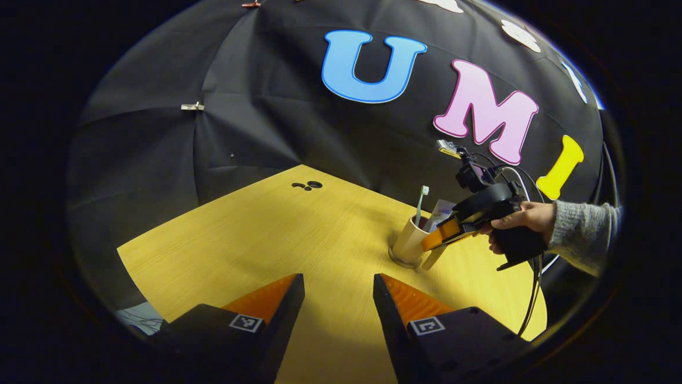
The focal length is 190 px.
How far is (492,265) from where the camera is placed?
43.0cm

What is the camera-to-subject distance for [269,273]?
0.279 meters

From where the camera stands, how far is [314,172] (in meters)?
0.754

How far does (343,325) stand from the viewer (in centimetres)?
21.6

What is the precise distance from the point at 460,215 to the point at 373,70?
0.520 meters

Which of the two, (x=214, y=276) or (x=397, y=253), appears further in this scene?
(x=397, y=253)

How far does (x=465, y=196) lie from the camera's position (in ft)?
1.918

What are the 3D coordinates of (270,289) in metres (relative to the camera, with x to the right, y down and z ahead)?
(-0.053, 0.083, 0.115)

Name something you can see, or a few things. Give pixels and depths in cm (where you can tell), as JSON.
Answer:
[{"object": "yellow wooden desktop", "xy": [273, 230], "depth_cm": 38.4}, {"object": "clear round coaster", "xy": [404, 264]}]

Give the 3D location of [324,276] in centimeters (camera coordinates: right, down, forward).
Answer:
(-3.0, 17.6, 30.8)

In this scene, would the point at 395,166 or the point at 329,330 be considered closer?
the point at 329,330

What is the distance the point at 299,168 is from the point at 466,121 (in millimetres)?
651

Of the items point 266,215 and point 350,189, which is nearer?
point 266,215

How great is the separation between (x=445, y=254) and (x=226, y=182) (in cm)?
80.2

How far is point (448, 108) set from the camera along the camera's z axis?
0.452 m

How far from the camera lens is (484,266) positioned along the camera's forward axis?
41.9 centimetres

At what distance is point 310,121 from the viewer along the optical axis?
626 mm

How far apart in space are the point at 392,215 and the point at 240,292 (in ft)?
1.679
